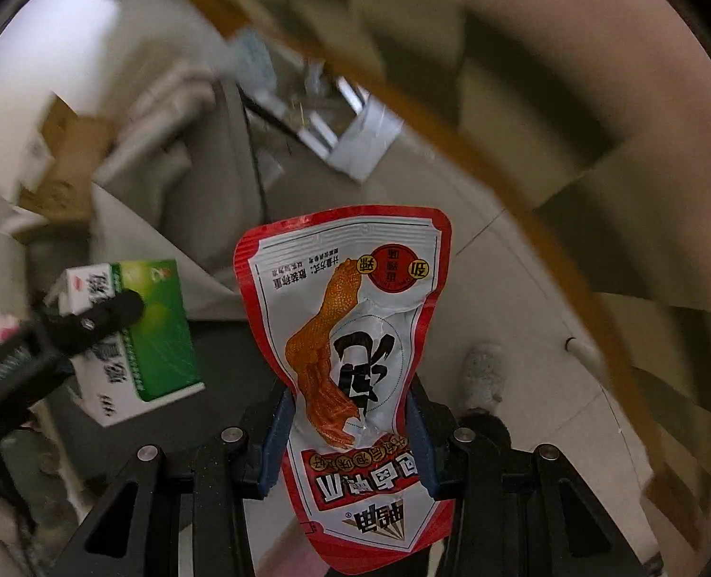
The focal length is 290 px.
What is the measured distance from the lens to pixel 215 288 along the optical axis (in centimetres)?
46.6

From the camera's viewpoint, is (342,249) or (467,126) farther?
(467,126)

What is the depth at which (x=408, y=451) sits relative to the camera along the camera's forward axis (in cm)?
10.0

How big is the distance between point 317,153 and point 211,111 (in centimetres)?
37.1

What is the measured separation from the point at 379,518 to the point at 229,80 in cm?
61.2

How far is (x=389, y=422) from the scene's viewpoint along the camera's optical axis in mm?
100

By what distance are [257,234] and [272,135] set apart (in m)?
0.922

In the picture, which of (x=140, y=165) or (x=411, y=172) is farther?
(x=411, y=172)

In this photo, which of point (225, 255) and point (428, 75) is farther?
point (225, 255)

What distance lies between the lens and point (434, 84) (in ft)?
0.506

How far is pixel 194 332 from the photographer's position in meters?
0.542

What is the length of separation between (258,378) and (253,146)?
507 millimetres

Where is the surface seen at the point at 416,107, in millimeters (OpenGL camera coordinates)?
(51, 149, -205)

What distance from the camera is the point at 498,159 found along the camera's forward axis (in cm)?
17.3

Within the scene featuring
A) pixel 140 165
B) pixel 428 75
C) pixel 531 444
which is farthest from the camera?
pixel 531 444

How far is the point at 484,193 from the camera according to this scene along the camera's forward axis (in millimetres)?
676

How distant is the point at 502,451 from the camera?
6.6cm

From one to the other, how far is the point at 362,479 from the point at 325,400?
38 mm

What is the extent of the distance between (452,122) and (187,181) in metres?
0.434

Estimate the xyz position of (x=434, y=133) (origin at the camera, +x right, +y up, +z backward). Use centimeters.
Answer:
(6.8, 13.3, -22.1)

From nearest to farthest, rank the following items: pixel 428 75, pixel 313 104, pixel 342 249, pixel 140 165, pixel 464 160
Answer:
pixel 342 249
pixel 428 75
pixel 464 160
pixel 140 165
pixel 313 104

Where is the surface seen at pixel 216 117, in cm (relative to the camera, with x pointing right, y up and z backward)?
(-23.4, 29.8, -40.0)

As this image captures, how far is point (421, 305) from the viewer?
10.1cm
